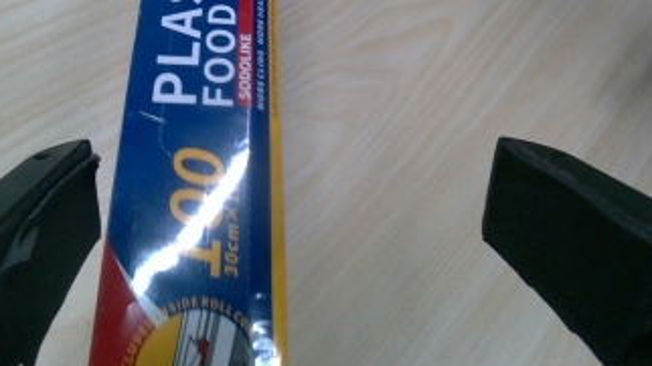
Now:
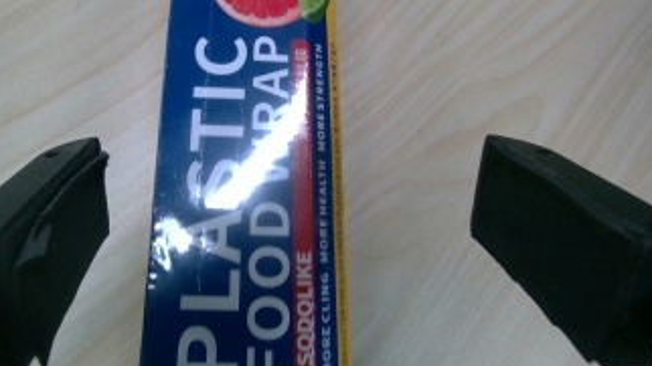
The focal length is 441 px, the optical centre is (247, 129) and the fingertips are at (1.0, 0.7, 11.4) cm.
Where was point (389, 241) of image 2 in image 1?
[327, 107]
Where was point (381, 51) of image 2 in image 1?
out of view
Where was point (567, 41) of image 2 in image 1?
out of view
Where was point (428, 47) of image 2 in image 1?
out of view
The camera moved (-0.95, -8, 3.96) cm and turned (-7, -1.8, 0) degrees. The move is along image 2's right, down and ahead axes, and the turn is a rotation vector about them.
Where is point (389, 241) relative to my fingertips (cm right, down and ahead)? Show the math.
In image 1: (327, 107)
Lens distortion: small
Corrected for the turn = (327, 107) rotated by (7, 1.8, 0) degrees = (343, 52)
Shift in y = 52 - 241 = -189 px
Pixels from centre = 52 - 129 = -77 px
Depth = (focal length × move down - pixels from centre × move ahead) / shift = (441 × (-8) - (-77) × 3.96) / (-189) = (-3528 - (-304.92)) / (-189) = -3223.08 / (-189) = 17.1 cm
Right of the camera = (x - centre x) × depth / focal length = (389 - 247) × 17.1 / 441 = 5.5 cm
Down from the camera = (y - centre y) × depth / focal length = (241 - 129) × 17.1 / 441 = 4.3 cm
Offset = (right, down, depth) - fingertips = (5.5, 4.3, 17.1) - (1.0, 0.7, 11.4) = (4.5, 3.6, 5.7) cm
Between the fingers? no
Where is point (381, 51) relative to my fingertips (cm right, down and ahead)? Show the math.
In image 1: out of view, so can't triangulate
Depth ≈ 19.3 cm
Right of the camera = (x - centre x) × depth / focal length = (381 - 247) × 19.3 / 441 = 5.9 cm
Down from the camera = (y - centre y) × depth / focal length = (51 - 129) × 19.3 / 441 = -3.4 cm
Offset = (right, down, depth) - fingertips = (5.9, -3.4, 19.3) - (1.0, 0.7, 11.4) = (4.9, -4.1, 7.9) cm
Between the fingers? no
